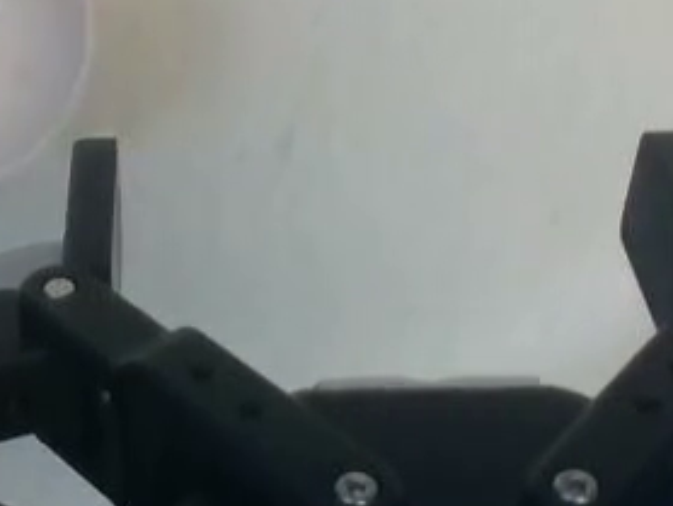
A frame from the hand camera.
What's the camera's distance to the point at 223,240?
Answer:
532 millimeters
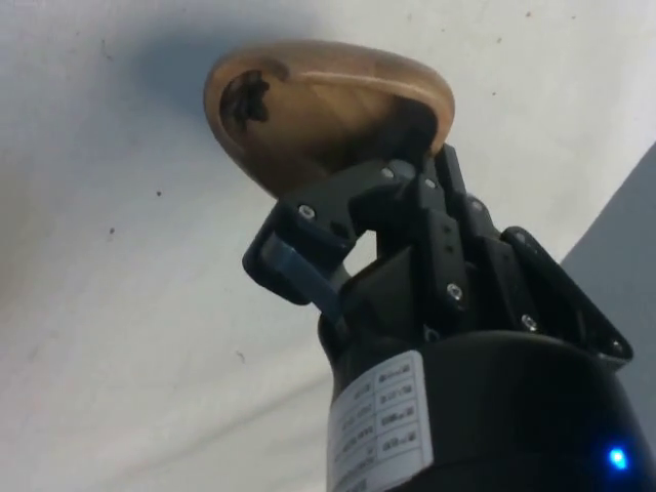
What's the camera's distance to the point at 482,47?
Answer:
333 millimeters
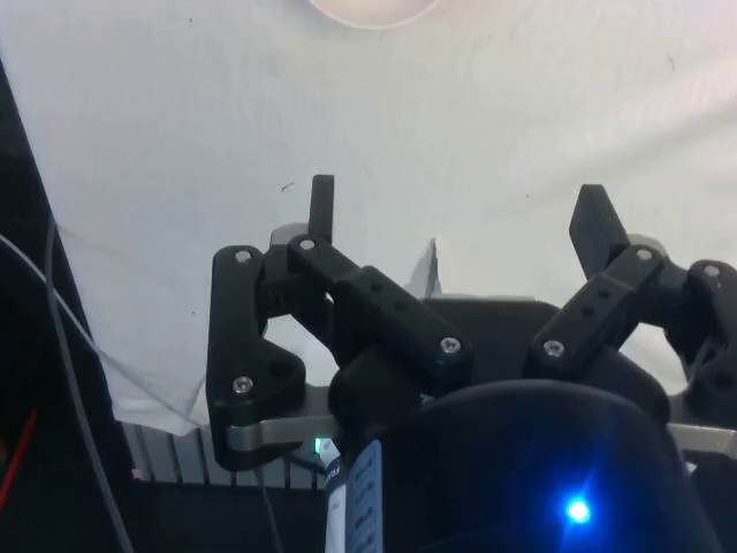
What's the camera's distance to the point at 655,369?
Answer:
847 millimeters
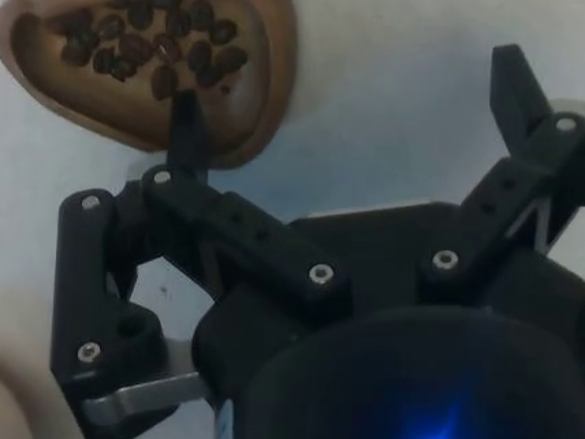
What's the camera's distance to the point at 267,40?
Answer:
266 millimeters
